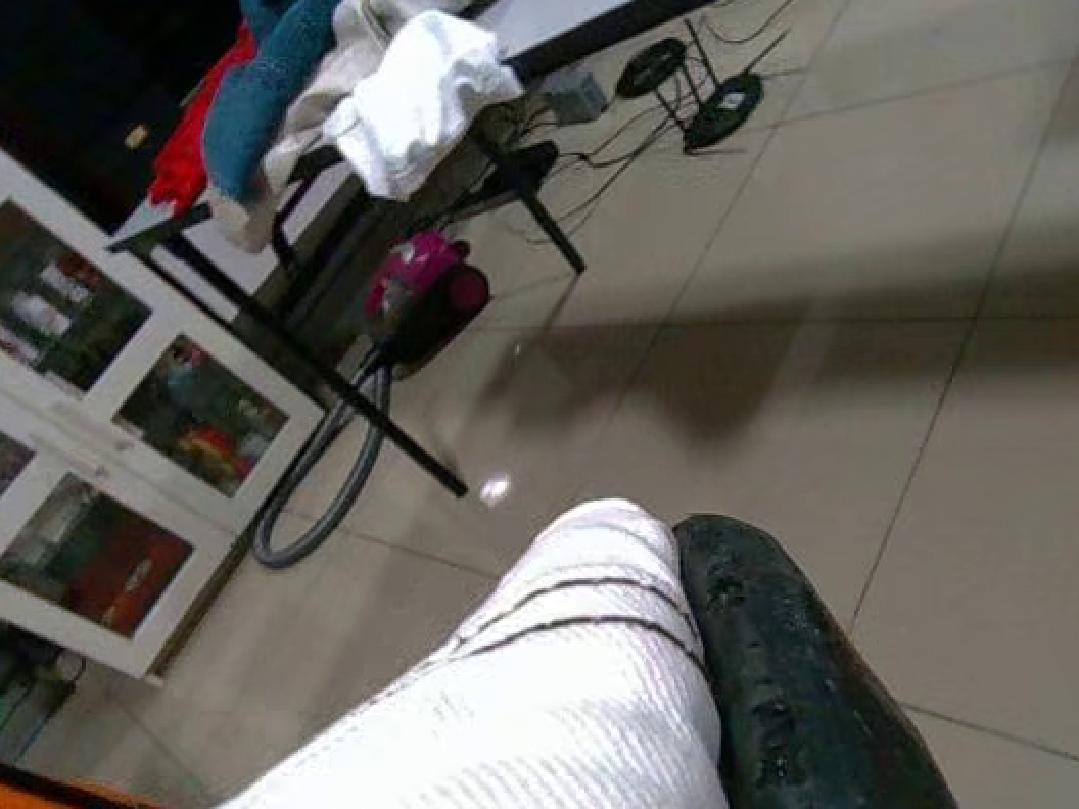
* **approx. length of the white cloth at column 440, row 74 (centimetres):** 14.7
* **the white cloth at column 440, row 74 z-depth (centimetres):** 60.1
